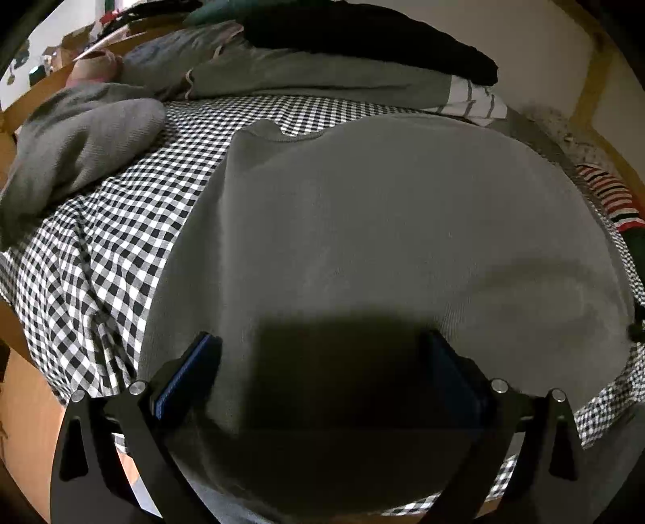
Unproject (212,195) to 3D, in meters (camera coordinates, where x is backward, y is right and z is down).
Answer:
(-0.146, -0.070, -0.048)

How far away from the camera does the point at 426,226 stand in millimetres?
128

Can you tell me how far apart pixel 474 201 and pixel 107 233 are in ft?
0.937

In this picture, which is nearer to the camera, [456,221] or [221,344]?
[221,344]

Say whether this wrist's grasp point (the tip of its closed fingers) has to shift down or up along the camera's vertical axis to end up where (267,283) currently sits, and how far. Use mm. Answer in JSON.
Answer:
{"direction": "up", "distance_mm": 28}

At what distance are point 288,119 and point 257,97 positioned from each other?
0.145 meters

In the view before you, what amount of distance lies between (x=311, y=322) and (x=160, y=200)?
0.608ft

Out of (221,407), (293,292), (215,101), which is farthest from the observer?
(215,101)

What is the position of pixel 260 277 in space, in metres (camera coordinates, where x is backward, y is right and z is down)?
(-0.119, -0.029, 0.004)

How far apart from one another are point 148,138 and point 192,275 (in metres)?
0.242

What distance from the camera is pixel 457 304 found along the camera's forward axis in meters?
0.112

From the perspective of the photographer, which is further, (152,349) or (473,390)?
(152,349)

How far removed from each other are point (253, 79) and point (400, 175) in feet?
1.357

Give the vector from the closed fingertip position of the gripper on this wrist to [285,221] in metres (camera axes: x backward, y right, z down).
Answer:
(-0.002, -0.019, -0.061)

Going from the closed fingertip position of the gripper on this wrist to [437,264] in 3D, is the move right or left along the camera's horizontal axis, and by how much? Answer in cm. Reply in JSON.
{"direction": "right", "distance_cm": 6.2}

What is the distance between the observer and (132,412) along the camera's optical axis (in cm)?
4.8

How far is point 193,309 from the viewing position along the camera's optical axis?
0.110 metres

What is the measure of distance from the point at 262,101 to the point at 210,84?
13.4 centimetres

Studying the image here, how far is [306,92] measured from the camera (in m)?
0.387

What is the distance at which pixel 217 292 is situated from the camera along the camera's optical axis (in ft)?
0.386

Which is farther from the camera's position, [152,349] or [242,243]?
[242,243]

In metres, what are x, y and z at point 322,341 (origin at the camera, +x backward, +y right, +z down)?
(-0.105, 0.001, 0.031)

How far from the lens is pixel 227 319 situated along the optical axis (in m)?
0.110

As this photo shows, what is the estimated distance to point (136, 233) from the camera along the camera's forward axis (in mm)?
163

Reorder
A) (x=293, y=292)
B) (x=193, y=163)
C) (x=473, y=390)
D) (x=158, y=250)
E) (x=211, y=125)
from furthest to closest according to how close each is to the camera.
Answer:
(x=211, y=125) → (x=193, y=163) → (x=158, y=250) → (x=293, y=292) → (x=473, y=390)

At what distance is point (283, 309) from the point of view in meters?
0.112

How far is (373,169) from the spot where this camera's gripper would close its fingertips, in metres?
0.104
